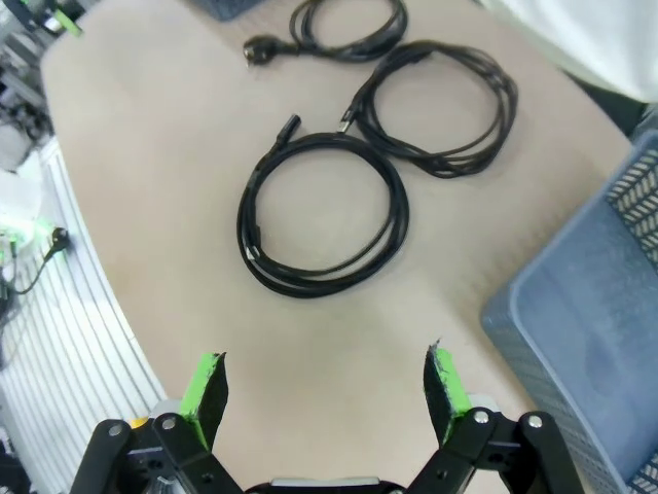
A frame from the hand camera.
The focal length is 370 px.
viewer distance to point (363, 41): 15 in
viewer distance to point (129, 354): 21 in
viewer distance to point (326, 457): 12 in
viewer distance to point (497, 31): 15 in
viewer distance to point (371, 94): 15 in
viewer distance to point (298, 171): 15 in
